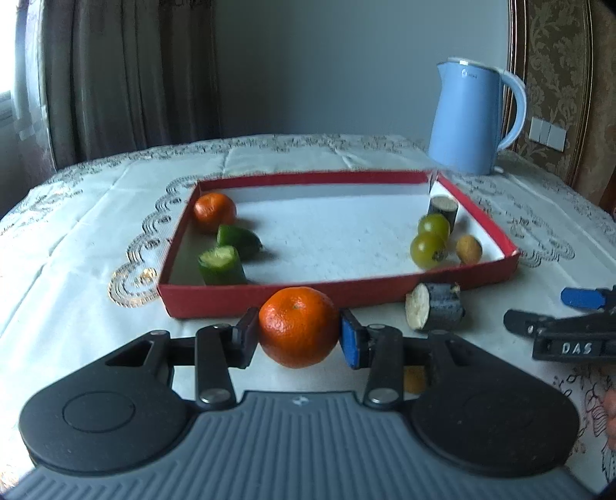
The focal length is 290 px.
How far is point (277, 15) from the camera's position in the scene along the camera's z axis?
928mm

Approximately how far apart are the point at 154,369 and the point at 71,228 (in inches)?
14.22

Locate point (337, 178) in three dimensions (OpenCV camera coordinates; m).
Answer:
(0.045, -0.083, 0.350)

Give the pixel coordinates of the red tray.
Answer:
(339, 294)

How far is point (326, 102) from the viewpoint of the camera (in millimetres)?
1112

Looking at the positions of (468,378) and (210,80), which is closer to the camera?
(468,378)

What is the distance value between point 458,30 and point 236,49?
3.124ft

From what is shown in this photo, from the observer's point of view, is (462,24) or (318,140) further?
(462,24)

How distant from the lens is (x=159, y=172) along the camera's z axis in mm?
446

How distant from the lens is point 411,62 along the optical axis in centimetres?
93.0

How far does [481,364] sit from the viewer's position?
69 millimetres

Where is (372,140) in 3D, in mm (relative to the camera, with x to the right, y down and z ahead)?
(166, -241, 625)

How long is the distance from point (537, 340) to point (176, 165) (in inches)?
21.61

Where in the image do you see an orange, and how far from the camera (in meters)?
[298, 327], 0.122 meters

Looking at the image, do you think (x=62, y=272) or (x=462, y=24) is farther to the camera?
(x=462, y=24)

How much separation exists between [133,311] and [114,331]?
0.98 inches

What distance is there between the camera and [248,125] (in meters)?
1.230

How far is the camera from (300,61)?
1.030 metres

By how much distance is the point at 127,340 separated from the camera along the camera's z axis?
6.92 inches
